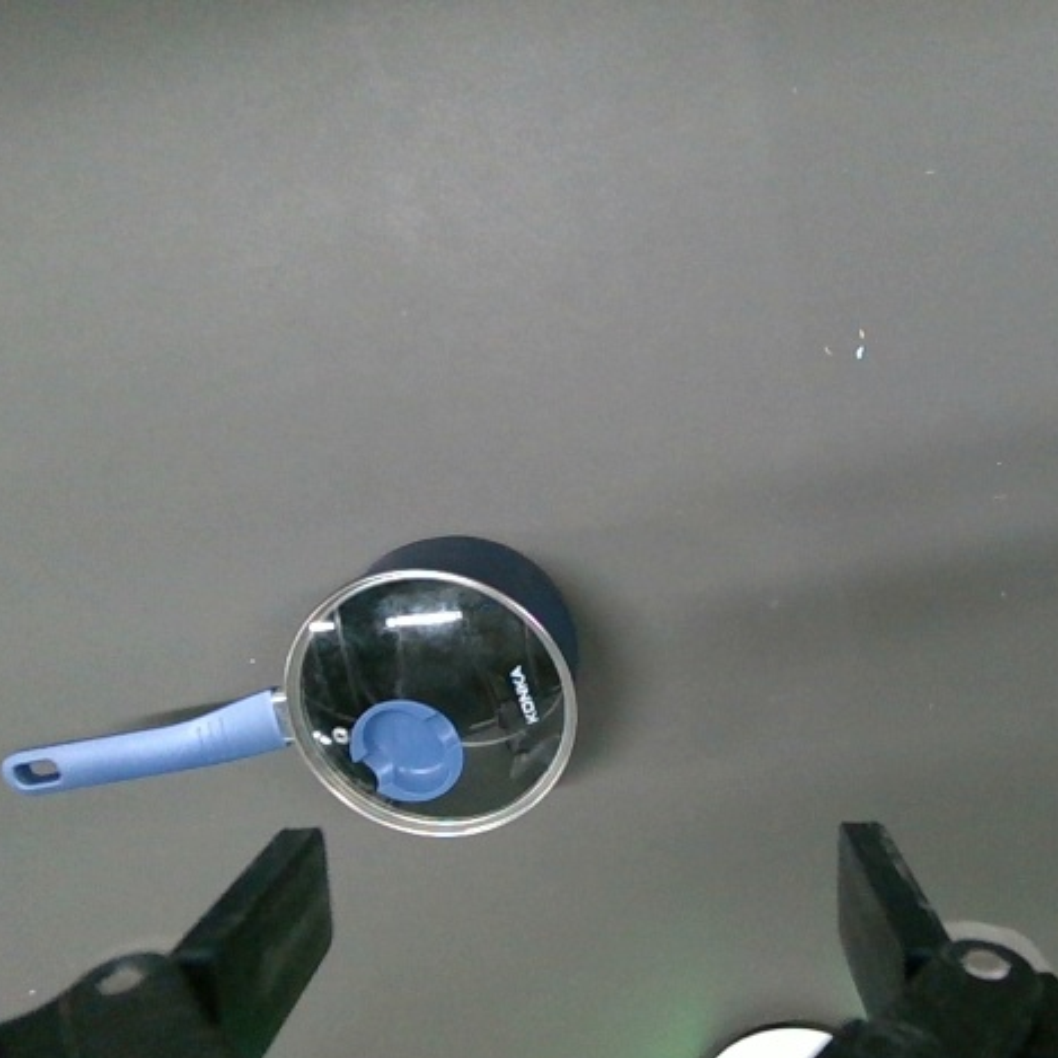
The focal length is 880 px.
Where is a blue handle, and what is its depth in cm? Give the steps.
Location: (244, 727)
Edge pixels: (9, 784), (279, 718)
Size in the image = √((279 - 9)² + (784 - 718)²) = 278 px
Physical size ≈ 17.5 cm
Depth = focal length × physical size / size in the image = 880 × 17.5 / 278 = 55.4 cm
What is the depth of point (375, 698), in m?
0.50
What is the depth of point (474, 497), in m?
0.55
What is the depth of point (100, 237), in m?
0.51
